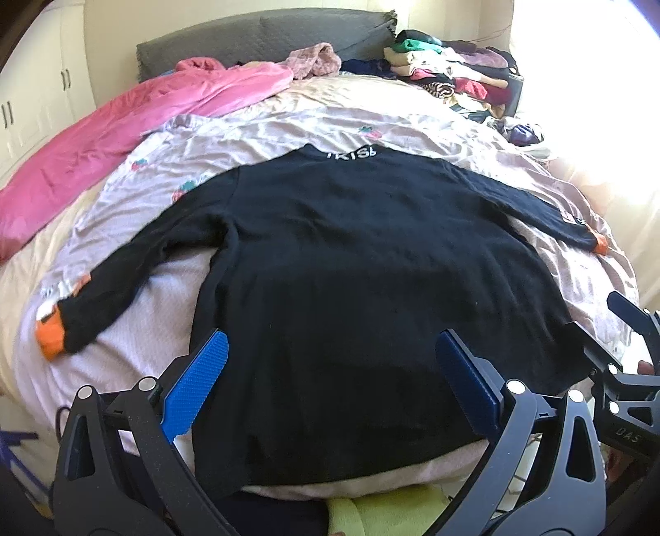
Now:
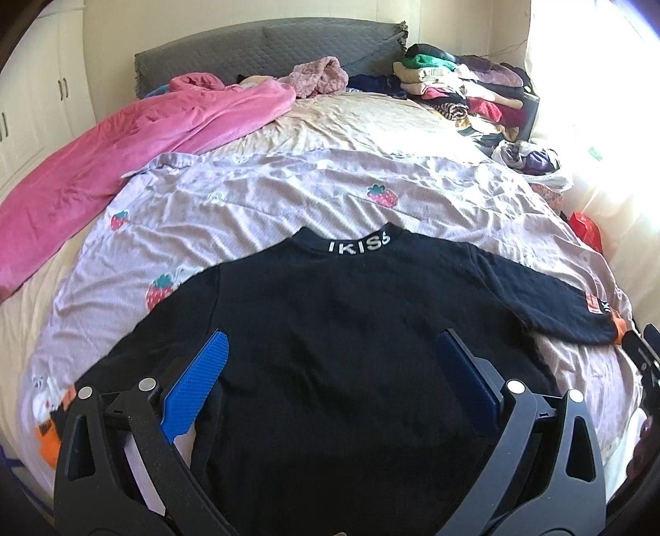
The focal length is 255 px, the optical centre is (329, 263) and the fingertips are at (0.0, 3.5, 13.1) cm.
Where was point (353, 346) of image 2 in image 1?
[350, 208]
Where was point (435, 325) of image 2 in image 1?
[416, 200]
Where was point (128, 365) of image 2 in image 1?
[152, 239]
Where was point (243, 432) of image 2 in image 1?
[254, 262]
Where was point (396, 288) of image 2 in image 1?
[383, 179]
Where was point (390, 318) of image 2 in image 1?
[379, 194]
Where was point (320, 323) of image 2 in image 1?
[321, 196]
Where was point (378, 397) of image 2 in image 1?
[374, 236]
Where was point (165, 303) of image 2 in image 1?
[189, 194]
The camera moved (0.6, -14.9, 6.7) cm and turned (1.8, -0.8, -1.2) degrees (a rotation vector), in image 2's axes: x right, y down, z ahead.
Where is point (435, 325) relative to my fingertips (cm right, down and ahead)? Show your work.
Match in image 1: (416, 200)
Lens distortion: too large to triangulate
Estimated depth ≈ 27.3 cm
Right of the camera ≈ 12.4 cm
Down from the camera ≈ 7.3 cm
Offset = (right, down, depth) − fingertips = (12.4, 7.3, 27.3) − (0.0, 3.5, 13.1) = (12.4, 3.8, 14.2) cm
Between the fingers? no
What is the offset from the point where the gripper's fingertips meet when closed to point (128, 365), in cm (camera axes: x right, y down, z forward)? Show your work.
Match in image 1: (152, 239)
Lens distortion: too large to triangulate
Estimated depth ≈ 21.1 cm
Right of the camera ≈ -23.6 cm
Down from the camera ≈ 12.0 cm
Offset = (right, down, depth) − fingertips = (-23.6, 12.0, 21.1) − (0.0, 3.5, 13.1) = (-23.6, 8.5, 8.0) cm
Between the fingers? no
